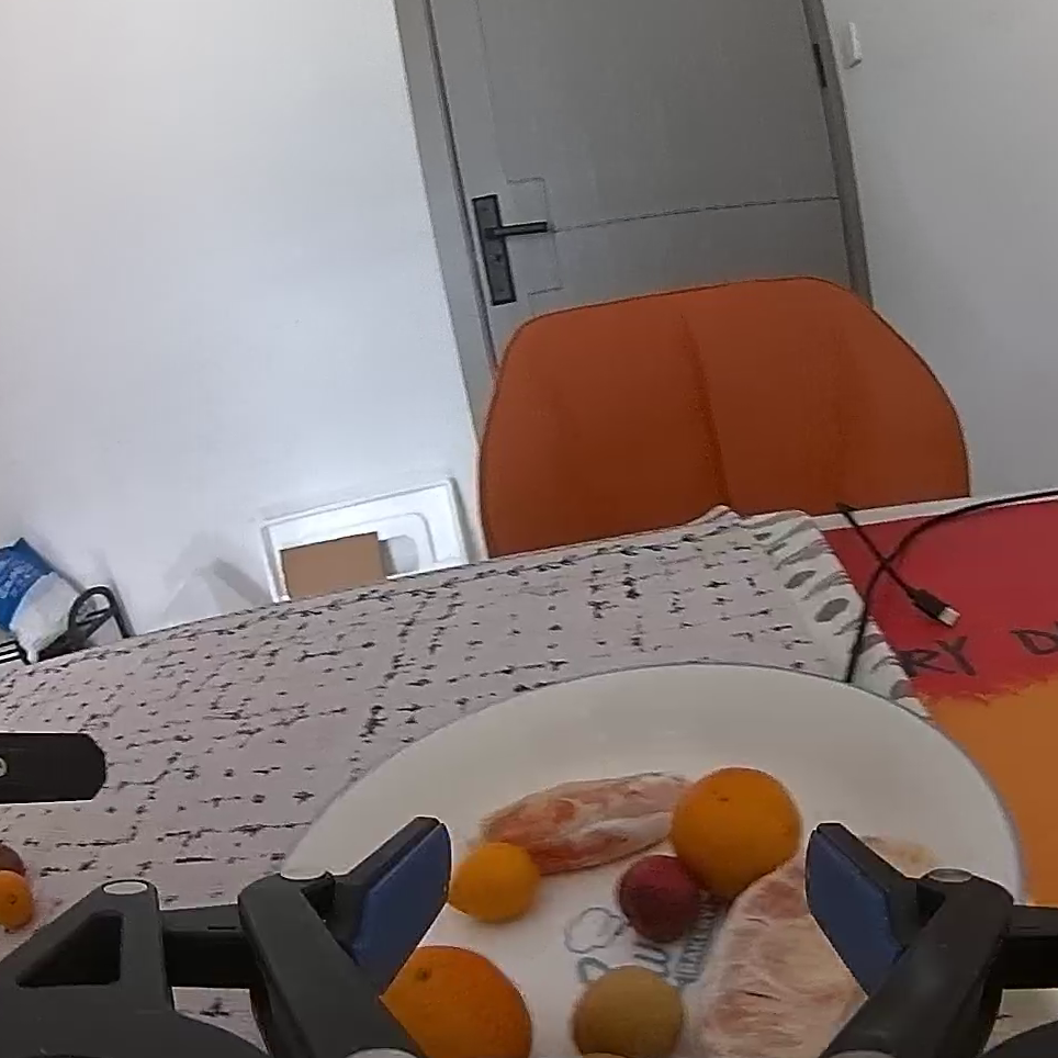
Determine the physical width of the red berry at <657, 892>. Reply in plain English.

Maybe 0.9 in.

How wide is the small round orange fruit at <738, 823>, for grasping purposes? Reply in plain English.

About 1.4 in.

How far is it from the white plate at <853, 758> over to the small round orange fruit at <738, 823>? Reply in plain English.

2.0 in

